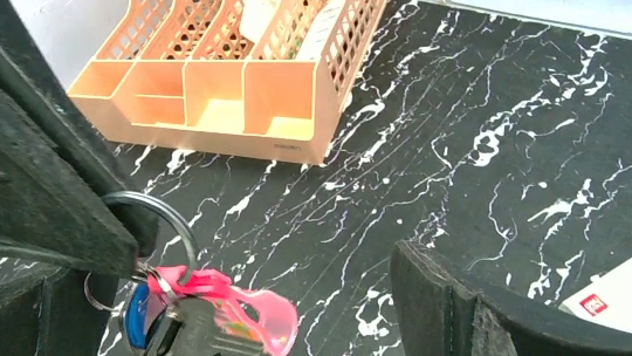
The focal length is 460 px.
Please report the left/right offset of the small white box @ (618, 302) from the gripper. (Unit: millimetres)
231 mm right
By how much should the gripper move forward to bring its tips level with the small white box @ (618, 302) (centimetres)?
5.0 cm
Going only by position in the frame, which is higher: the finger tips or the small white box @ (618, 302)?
the finger tips
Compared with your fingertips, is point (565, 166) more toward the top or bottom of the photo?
top
